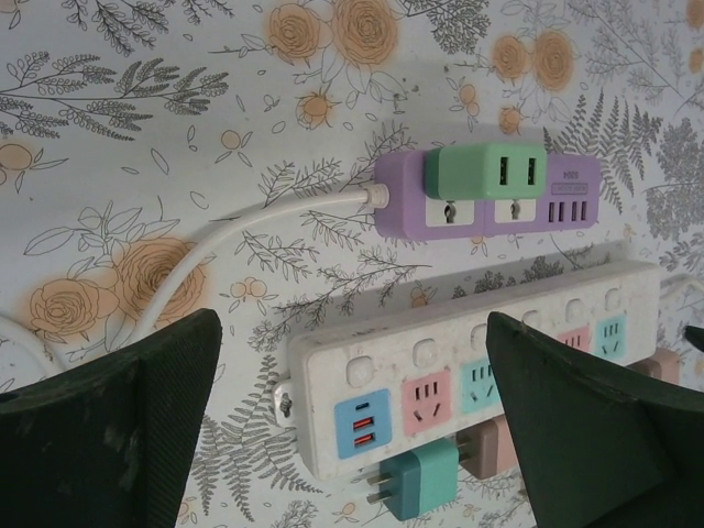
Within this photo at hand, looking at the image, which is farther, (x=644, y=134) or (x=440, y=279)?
(x=644, y=134)

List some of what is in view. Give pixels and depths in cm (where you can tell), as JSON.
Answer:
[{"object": "green plug", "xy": [485, 173], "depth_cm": 18.9}, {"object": "teal adapter", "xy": [416, 486], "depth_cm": 26.4}, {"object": "white cable", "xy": [230, 228]}]

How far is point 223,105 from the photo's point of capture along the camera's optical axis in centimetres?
21.1

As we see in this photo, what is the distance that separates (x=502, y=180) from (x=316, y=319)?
0.12 meters

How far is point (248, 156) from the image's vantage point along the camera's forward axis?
0.22m

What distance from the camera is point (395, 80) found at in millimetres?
248

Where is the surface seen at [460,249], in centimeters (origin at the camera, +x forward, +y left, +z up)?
(28.6, -7.5, 1.0)

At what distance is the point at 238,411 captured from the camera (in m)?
0.24

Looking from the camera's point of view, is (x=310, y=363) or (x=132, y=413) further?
(x=310, y=363)

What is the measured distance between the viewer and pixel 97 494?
8.0 cm

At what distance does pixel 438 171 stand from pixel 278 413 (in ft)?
0.52

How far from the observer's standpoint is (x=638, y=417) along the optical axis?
0.07m

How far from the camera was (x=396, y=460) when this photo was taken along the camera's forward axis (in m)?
0.27

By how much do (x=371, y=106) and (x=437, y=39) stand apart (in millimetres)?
62

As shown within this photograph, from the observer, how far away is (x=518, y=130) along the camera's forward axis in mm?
293

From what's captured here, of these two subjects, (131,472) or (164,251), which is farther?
(164,251)

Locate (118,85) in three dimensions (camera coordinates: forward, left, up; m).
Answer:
(0.190, 0.102, 0.080)

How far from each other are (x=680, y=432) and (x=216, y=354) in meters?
0.13
